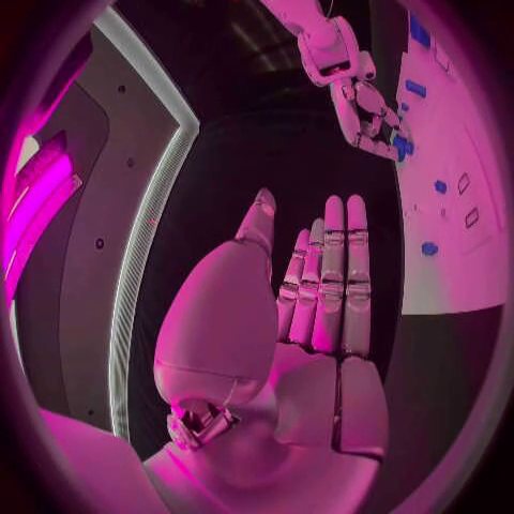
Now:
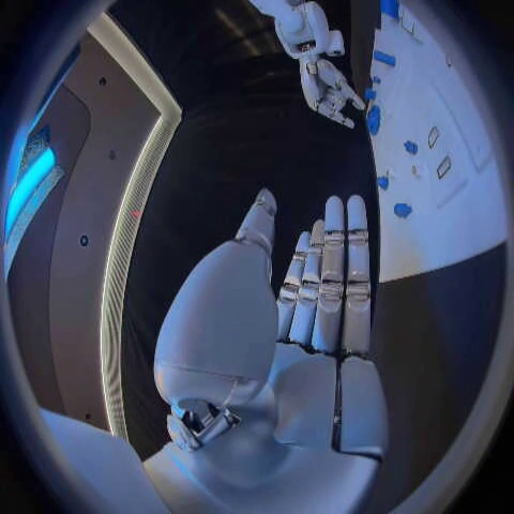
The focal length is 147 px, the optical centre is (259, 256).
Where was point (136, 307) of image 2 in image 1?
[148, 315]
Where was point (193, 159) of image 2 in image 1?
[211, 172]
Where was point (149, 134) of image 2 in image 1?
[167, 144]
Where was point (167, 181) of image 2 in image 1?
[184, 192]
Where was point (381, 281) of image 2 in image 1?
[404, 313]
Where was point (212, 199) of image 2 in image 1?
[230, 215]
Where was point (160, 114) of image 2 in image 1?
[178, 125]
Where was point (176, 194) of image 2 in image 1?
[193, 206]
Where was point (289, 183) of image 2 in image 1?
[310, 204]
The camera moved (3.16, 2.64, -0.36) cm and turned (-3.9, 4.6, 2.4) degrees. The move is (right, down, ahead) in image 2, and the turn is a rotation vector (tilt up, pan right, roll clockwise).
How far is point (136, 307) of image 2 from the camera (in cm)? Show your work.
In image 1: (148, 315)
Lens distortion: too large to triangulate
Depth by eye ~ 90.5 cm
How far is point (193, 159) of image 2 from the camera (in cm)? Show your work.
In image 1: (211, 172)
Lens distortion: too large to triangulate
Depth by eye ~ 99.1 cm
